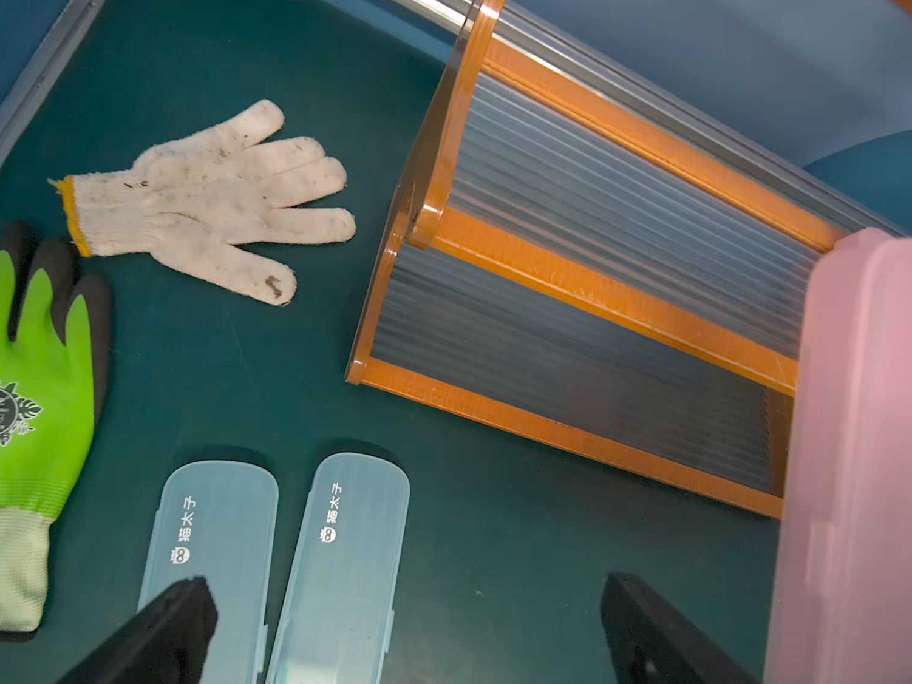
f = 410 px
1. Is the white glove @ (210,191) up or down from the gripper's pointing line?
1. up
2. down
1
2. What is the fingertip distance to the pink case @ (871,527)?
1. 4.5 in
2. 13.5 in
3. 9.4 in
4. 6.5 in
4
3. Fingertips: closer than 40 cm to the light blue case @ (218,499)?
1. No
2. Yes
2
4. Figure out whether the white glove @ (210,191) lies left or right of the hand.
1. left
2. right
1
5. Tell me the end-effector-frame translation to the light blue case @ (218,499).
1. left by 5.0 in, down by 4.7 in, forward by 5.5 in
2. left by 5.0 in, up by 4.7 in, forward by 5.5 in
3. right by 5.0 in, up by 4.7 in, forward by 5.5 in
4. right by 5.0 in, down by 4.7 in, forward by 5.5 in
1
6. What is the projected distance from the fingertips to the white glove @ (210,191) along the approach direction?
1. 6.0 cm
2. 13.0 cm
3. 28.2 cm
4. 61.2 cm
3
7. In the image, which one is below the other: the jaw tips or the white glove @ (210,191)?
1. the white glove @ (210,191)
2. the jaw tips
2
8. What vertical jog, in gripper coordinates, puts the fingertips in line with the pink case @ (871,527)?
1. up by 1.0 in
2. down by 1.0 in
2
